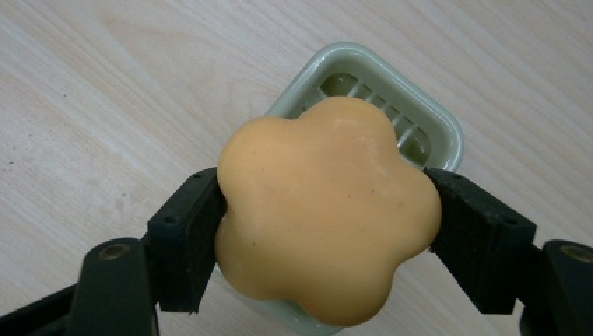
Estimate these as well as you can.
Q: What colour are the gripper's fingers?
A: The gripper's fingers are black.
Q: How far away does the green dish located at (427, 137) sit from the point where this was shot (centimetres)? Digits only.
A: 15.1
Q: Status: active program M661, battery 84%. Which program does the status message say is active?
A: The active program is M661.
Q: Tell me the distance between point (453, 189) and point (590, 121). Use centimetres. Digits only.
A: 17.3
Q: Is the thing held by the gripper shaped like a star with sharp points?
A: No, it has rounded lobes like a flower rather than sharp points.
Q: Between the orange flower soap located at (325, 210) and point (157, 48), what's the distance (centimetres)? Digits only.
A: 14.3
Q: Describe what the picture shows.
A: A black gripper holds a smooth, flower-shaped object that looks like soap above a pale green slatted dish on a light wood-grain surface.
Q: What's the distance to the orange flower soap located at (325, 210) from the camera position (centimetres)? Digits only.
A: 7.4
